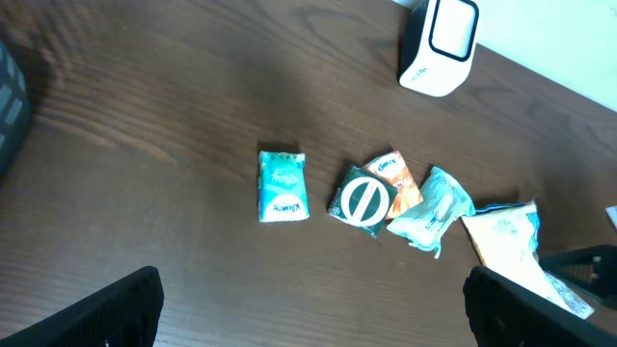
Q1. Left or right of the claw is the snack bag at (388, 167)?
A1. I'd say right.

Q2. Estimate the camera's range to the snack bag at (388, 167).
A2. Somewhere near 15.3 inches.

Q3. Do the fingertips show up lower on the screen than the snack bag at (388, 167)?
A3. Yes.

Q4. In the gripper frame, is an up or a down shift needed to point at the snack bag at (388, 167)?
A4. Move the gripper down.

